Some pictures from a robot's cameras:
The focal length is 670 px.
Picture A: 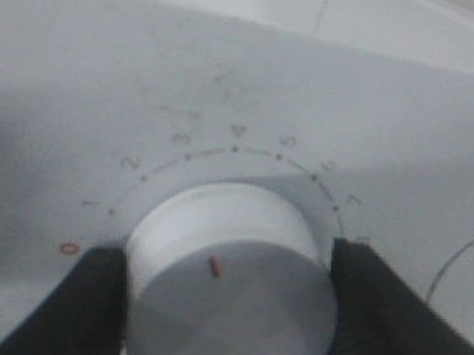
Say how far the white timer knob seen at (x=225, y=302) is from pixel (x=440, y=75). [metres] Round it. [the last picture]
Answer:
0.06
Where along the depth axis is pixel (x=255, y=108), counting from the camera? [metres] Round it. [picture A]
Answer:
0.12
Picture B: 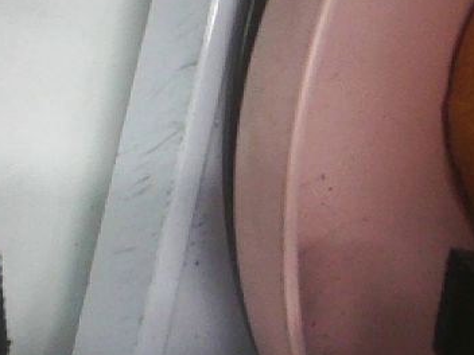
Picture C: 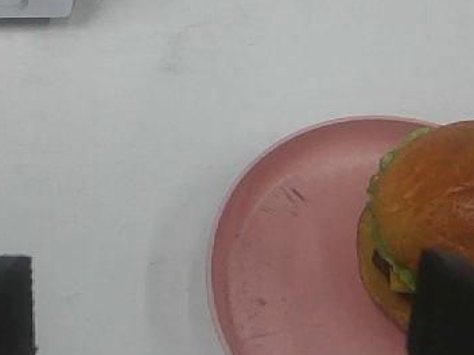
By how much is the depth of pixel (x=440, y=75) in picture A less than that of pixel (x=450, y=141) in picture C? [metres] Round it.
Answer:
0.20
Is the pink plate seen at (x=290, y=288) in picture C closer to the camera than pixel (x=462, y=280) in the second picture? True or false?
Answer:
False
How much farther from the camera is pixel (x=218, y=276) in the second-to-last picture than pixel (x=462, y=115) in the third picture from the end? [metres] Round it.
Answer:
0.05
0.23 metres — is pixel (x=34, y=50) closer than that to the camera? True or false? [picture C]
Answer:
False
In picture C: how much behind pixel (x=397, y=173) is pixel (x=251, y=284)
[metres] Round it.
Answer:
0.05
